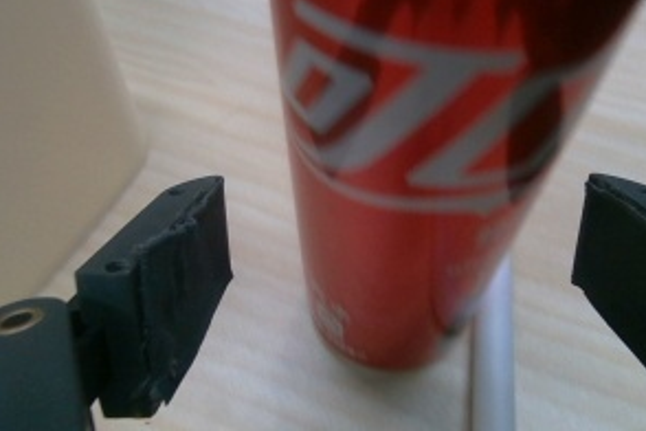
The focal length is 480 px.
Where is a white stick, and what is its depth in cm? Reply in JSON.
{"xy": [493, 330], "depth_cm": 15.7}
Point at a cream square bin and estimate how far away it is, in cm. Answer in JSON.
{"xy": [20, 150], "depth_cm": 14.0}
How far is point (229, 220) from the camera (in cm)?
18.7
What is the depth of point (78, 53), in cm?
14.9
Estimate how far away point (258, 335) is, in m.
0.159
